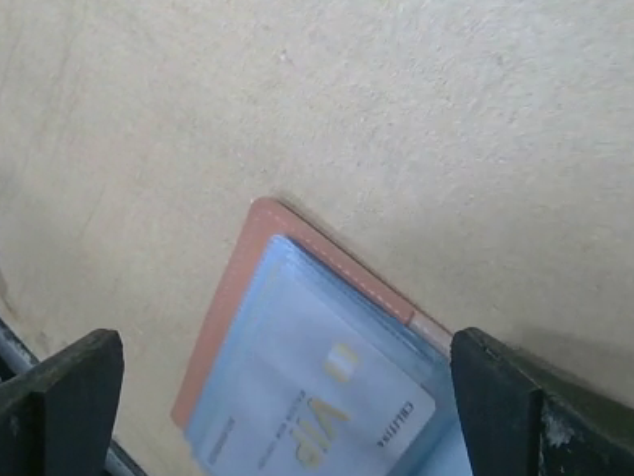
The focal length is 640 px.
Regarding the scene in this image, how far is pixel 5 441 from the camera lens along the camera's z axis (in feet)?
0.284

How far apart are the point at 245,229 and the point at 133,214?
0.058 metres

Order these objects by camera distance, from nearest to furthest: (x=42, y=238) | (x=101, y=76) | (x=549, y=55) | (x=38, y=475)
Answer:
1. (x=38, y=475)
2. (x=549, y=55)
3. (x=101, y=76)
4. (x=42, y=238)

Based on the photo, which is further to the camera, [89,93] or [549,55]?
[89,93]

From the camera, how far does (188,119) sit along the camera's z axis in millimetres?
209

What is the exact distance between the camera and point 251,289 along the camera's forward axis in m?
0.191

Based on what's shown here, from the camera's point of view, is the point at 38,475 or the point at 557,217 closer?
the point at 38,475

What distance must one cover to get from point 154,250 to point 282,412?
3.20 inches

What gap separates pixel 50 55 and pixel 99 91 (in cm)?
3.3

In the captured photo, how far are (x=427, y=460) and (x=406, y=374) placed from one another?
0.98 inches

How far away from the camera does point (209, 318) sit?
213 mm

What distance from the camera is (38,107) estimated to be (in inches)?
10.18

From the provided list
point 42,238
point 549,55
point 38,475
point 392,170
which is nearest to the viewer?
point 38,475

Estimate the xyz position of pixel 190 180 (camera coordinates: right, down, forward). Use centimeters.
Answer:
(-4.3, -1.9, 21.4)

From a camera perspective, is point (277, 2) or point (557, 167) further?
point (277, 2)

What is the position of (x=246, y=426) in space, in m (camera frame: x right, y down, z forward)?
(-0.022, 0.060, 0.199)

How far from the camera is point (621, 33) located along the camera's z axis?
0.434 ft

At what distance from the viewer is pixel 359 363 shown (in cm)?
16.8

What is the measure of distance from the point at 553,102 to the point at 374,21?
1.96 inches

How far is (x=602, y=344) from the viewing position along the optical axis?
0.145m

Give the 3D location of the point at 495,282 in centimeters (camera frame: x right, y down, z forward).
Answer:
(4.4, 1.1, 15.7)

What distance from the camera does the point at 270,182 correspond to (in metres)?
0.194

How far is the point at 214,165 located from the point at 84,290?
0.098 metres
